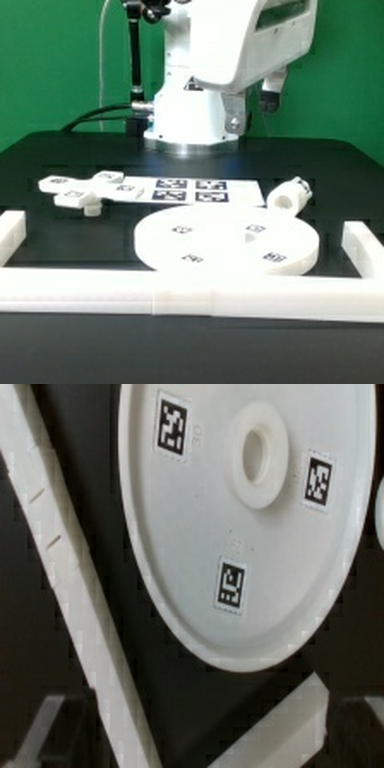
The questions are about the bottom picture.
The disc at pixel (215, 530) sits 224 mm from the camera.
Pixel (323, 438) is at a depth of 222 mm.
Along the camera's viewing axis, pixel (247, 539) is 228 mm out.
